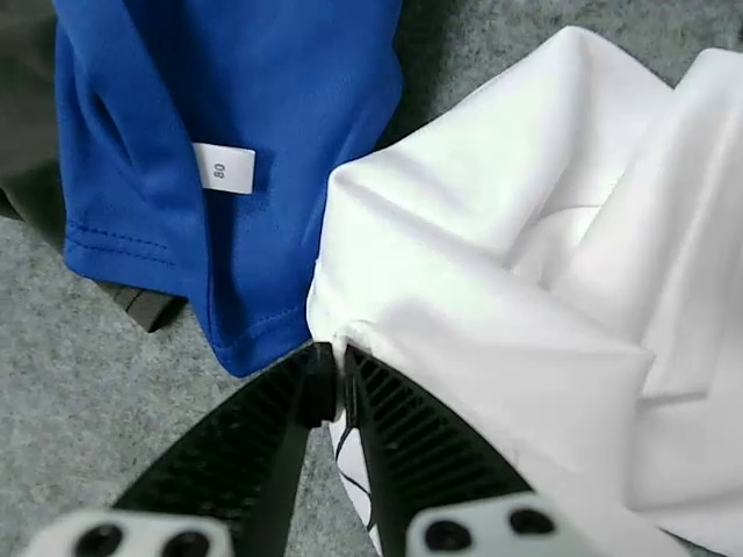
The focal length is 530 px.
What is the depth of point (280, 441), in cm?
9.4
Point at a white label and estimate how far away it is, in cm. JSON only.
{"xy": [225, 167], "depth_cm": 15.7}
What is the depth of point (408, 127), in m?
0.186
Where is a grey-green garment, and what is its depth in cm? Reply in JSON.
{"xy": [31, 197], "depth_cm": 19.9}
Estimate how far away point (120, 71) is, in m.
0.146
